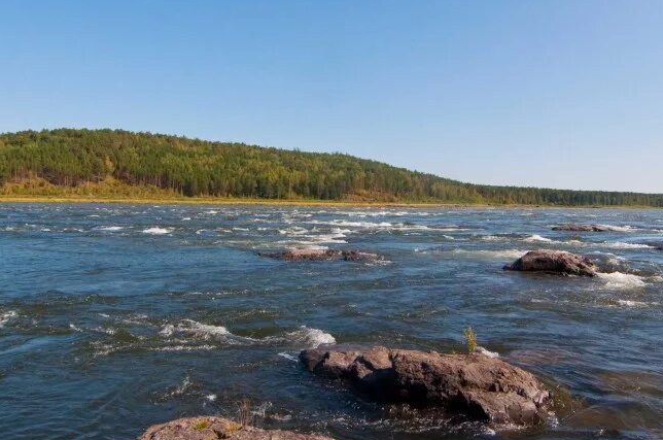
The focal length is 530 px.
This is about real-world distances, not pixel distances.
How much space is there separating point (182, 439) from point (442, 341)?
8.41 meters

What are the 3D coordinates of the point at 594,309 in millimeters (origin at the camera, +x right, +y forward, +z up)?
(8675, 16621, -2966)

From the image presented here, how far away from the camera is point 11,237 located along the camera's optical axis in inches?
1547

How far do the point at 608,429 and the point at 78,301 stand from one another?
51.3 ft

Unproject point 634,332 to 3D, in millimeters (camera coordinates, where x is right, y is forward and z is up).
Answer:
(8288, 13693, -3080)

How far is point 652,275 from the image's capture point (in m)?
24.2

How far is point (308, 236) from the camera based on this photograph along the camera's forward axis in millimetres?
45948

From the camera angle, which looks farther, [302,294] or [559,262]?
[559,262]

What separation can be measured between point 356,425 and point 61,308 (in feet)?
38.5

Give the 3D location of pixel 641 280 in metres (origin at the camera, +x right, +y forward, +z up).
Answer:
(14.04, 22.59, -2.77)

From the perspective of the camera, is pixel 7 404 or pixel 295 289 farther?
pixel 295 289

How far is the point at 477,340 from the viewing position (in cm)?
1317

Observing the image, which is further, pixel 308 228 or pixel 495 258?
pixel 308 228

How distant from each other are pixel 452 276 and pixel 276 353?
13.8m

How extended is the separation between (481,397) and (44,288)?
1699cm

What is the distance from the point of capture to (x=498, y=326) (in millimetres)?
14652

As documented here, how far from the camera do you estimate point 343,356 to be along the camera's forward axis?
1072 centimetres

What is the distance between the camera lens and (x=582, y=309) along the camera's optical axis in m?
16.7

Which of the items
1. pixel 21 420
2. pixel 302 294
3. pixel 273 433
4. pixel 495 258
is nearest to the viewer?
pixel 273 433

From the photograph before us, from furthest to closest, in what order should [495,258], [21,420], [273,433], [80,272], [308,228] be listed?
[308,228]
[495,258]
[80,272]
[21,420]
[273,433]

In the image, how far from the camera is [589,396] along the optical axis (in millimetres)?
9155

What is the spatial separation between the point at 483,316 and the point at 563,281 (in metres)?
8.56

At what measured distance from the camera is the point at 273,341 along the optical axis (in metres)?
13.2
